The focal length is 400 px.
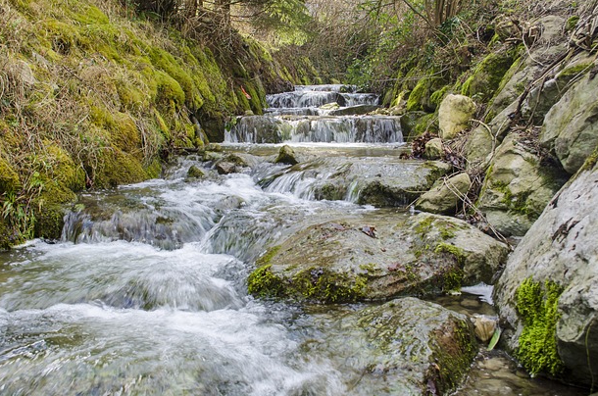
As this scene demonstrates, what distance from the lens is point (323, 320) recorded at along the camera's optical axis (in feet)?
9.06

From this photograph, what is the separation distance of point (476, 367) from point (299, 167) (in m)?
5.12

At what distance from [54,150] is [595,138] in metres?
5.64

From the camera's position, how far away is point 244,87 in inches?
539

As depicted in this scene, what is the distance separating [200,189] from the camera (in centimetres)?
623

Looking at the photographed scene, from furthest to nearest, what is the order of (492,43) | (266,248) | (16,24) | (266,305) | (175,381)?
(492,43) → (16,24) → (266,248) → (266,305) → (175,381)

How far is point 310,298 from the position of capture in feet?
9.97

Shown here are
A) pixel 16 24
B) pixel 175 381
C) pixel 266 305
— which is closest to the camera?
pixel 175 381

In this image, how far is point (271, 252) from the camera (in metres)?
3.87

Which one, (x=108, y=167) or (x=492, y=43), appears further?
(x=492, y=43)

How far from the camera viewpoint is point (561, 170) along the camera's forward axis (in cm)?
388

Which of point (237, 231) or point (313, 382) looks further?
point (237, 231)

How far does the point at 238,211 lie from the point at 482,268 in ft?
10.2

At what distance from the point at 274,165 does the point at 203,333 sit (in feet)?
16.7

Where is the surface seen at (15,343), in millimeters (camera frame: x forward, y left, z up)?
(2434, 1756, -900)

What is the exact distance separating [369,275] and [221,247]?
1.87 metres

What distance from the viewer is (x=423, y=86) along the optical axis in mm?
11130

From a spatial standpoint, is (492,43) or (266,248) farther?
(492,43)

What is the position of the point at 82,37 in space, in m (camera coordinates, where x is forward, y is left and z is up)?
(7.13, 3.93, 2.91)

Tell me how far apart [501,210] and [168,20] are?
33.9 feet

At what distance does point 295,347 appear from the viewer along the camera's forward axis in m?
2.48

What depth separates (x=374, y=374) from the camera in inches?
84.4

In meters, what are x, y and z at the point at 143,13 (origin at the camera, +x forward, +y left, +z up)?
(10.50, 4.15, 4.94)
